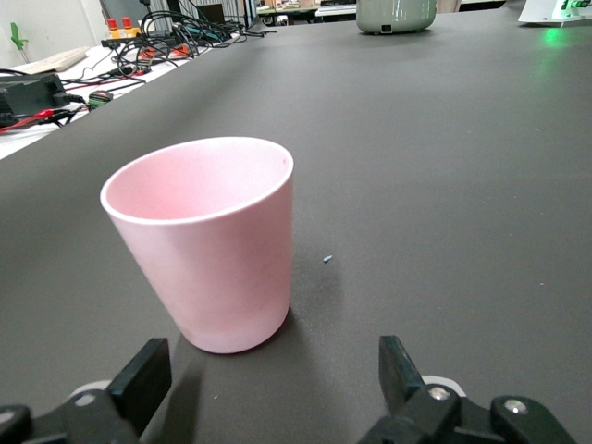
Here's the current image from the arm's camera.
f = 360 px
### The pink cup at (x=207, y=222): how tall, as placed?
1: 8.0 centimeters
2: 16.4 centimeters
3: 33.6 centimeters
1

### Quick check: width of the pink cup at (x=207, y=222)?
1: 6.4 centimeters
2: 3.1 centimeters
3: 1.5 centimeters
1

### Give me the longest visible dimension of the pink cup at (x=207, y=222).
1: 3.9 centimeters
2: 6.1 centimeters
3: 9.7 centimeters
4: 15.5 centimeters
3

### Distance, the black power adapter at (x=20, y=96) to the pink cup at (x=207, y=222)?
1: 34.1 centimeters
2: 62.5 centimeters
2

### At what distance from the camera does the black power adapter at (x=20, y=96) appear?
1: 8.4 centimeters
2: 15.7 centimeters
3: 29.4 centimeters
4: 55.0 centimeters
4

